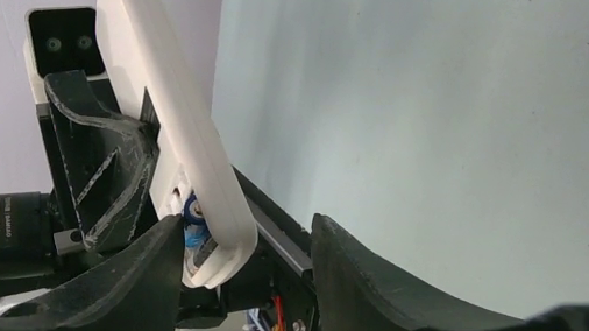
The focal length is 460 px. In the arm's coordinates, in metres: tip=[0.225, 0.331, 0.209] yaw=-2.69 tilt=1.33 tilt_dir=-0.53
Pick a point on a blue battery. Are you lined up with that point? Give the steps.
Blue battery: at (190, 231)
Where the gripper would land, going straight down: (247, 224)
Gap right in the picture ≈ -0.013 m
Gap up in the picture ≈ -0.002 m
Picture right, in the arm's axes = (cos(yaw), sin(yaw)) = (cos(-2.69), sin(-2.69)) = (-0.900, -0.436)
Picture up, in the arm's axes = (-sin(yaw), cos(yaw)) = (0.436, -0.900)
Move = gap right × picture right + gap up × picture up = -0.013 × (-0.900, -0.436) + (-0.002) × (0.436, -0.900) = (0.011, 0.007) m
Target = tip + move = (0.225, 0.331) + (0.011, 0.007) = (0.236, 0.338) m
Distance to move = √(0.011² + 0.007²) = 0.013 m
Lined up (within 0.02 m)? 0.013 < 0.02, so yes
